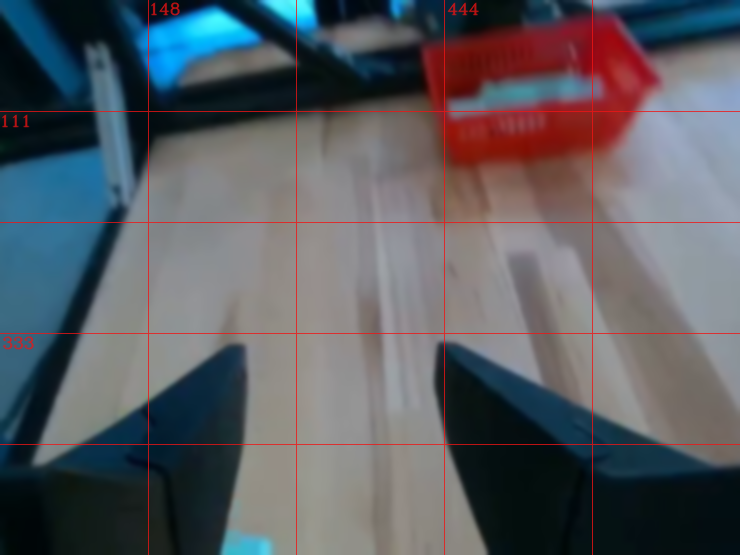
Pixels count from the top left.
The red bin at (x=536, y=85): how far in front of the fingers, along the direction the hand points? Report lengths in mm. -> Moving straight along its axis, the tool tip reaches the level of the red bin at (x=536, y=85) after 364 millimetres.
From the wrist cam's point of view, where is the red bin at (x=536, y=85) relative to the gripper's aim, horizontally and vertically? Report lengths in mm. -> To point right at the red bin at (x=536, y=85), I need to shift 192 millimetres to the right and 62 millimetres up.
